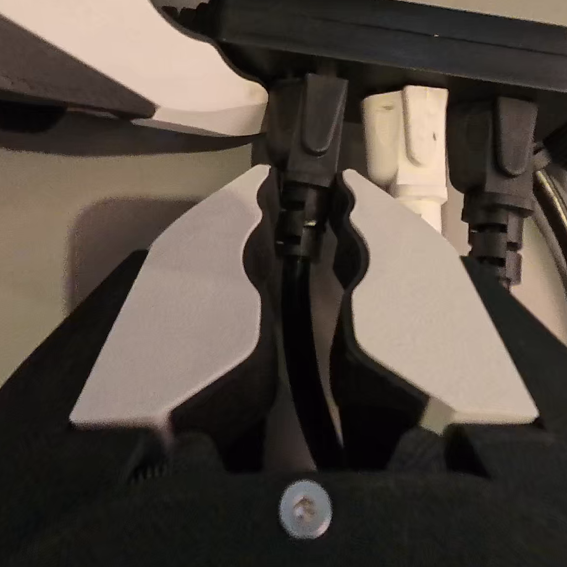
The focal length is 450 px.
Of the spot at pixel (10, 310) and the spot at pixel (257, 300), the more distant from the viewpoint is the spot at pixel (10, 310).
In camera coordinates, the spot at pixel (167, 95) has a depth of 106 mm.
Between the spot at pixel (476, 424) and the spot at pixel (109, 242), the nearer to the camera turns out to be the spot at pixel (476, 424).
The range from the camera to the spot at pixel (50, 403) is 73 mm.
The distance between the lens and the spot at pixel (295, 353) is 129 mm.
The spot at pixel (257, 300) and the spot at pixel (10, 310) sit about 89 mm from each other.
